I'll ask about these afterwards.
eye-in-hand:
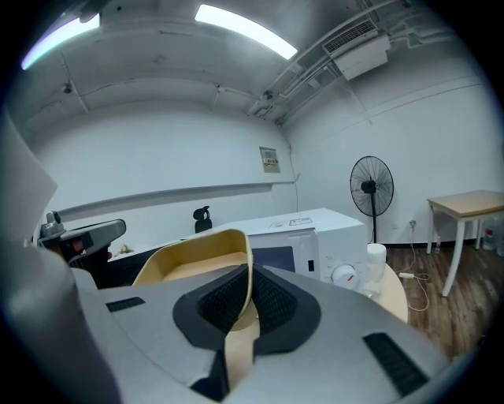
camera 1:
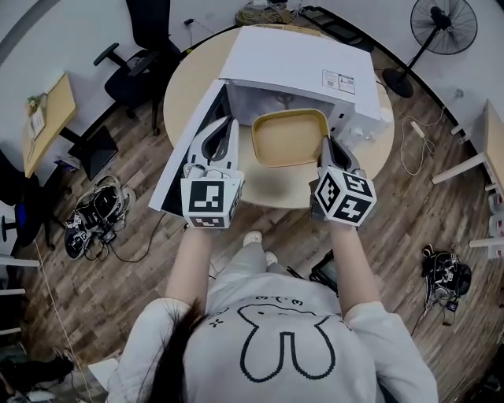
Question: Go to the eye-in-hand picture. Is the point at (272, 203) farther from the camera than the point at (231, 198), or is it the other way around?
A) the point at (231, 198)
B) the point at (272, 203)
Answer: B

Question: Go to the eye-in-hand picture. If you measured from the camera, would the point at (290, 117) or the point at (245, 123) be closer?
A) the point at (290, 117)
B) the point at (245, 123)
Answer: B

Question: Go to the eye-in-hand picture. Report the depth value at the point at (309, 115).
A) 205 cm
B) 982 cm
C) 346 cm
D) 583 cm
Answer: A

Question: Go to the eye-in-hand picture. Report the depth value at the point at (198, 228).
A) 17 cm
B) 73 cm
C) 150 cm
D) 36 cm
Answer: C

